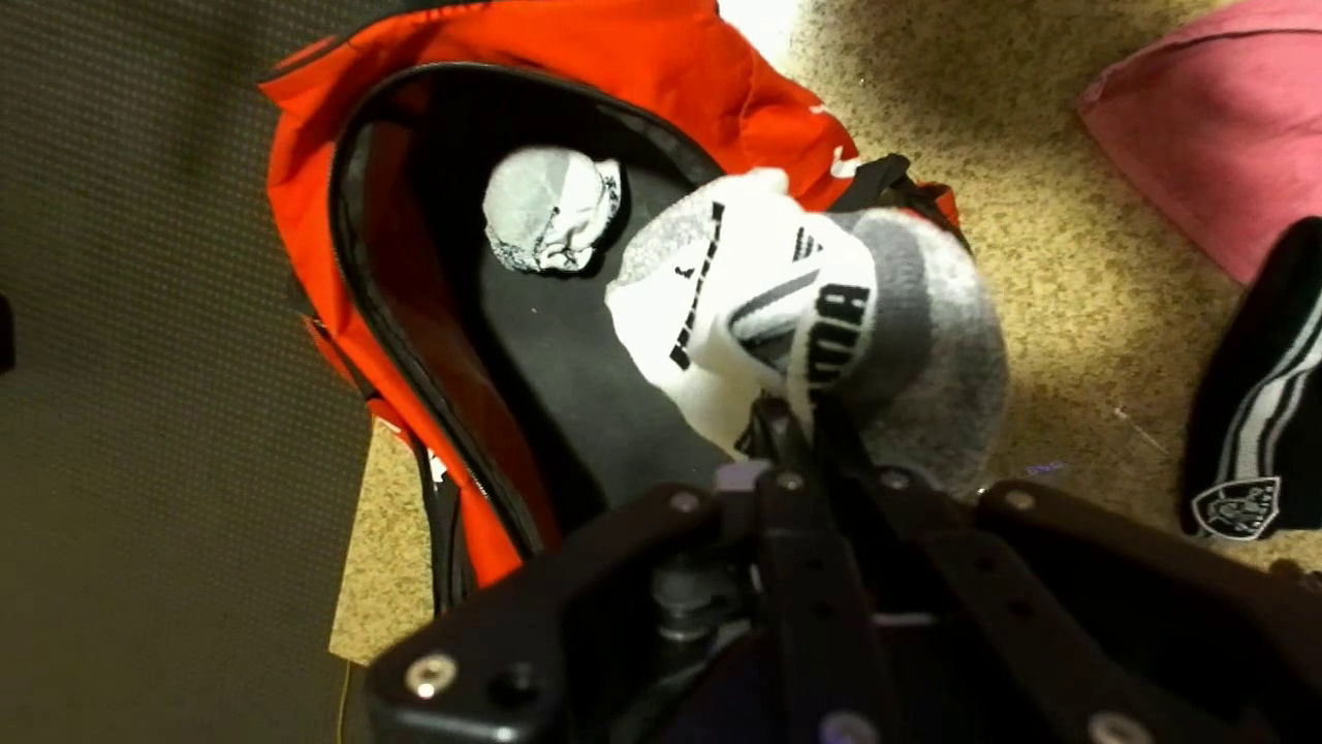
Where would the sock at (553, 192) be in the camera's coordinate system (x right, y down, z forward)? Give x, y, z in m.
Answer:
(-0.073, -0.117, 0.488)
